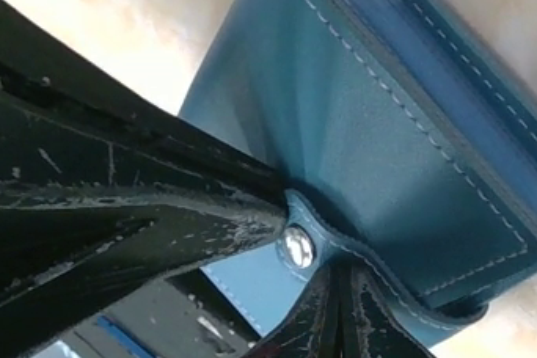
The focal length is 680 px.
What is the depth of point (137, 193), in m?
0.107
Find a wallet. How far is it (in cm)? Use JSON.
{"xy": [349, 85], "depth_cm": 12.3}
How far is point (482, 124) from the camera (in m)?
0.120
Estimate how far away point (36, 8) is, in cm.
20.7
